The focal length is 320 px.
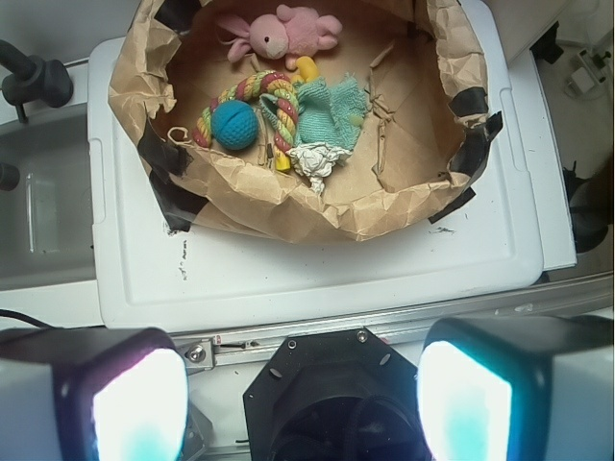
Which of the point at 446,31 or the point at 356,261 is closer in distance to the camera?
the point at 446,31

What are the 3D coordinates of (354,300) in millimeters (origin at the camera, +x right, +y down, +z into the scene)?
(55, 58, 284)

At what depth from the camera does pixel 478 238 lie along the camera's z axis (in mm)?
285

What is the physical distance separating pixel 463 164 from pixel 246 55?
0.23 metres

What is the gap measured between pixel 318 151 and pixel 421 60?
0.435ft

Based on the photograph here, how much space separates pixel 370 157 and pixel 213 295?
0.19m

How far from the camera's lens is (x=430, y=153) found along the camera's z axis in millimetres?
289

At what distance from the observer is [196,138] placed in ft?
0.95

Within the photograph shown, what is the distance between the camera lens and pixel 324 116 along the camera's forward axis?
0.28m

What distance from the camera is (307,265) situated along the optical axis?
286 millimetres

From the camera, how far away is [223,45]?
0.30m

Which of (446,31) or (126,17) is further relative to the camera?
(126,17)

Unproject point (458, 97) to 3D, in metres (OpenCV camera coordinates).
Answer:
(0.106, -0.088, 0.195)

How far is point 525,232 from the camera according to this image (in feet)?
0.93

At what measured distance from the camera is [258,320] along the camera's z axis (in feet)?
0.94

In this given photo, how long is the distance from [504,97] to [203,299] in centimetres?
34.3

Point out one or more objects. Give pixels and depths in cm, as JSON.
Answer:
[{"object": "pink bunny", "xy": [282, 32], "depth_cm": 27.8}]
